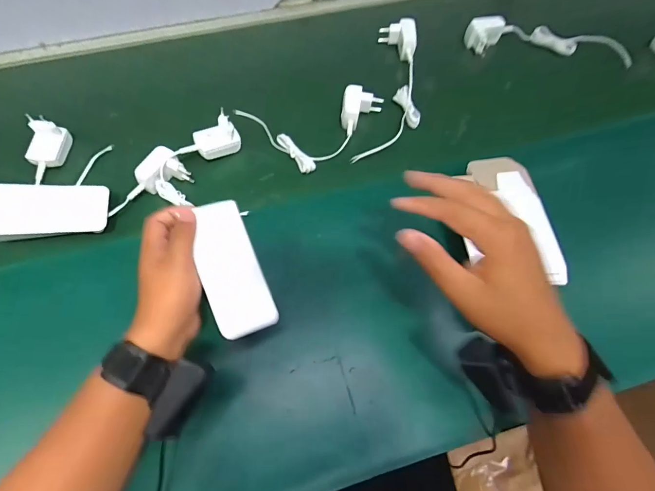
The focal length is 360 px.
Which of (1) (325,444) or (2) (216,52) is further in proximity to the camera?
(2) (216,52)

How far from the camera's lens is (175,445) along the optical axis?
0.367 m

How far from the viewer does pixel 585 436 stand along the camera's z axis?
26.9cm

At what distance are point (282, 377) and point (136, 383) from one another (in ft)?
0.518

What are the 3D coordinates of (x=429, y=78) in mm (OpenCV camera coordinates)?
(179, -296, 634)

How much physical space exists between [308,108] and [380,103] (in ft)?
0.690

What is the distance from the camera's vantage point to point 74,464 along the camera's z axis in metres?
0.284

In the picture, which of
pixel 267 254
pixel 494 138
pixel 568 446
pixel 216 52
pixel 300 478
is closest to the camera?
pixel 568 446

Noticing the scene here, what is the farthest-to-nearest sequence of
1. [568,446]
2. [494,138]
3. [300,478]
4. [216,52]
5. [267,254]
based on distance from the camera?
[216,52], [494,138], [267,254], [300,478], [568,446]

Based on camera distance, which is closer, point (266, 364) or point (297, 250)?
point (266, 364)

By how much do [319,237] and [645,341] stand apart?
74.2 cm

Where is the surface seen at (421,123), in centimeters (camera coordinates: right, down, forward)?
(15.2, -19.8, 58.0)

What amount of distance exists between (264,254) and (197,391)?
185 millimetres

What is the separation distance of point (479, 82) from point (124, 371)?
66.9 centimetres

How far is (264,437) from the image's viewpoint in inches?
15.29

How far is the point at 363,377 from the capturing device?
40.3 cm

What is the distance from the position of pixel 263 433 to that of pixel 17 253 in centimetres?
39.1

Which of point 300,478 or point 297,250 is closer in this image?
point 300,478

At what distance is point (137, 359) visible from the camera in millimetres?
306

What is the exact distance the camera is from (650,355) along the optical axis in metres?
0.713

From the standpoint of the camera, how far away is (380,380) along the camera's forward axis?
40.4 centimetres

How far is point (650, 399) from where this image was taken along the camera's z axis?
77.3 cm

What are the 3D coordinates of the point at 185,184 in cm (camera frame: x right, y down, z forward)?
(-20.6, -8.9, 51.7)
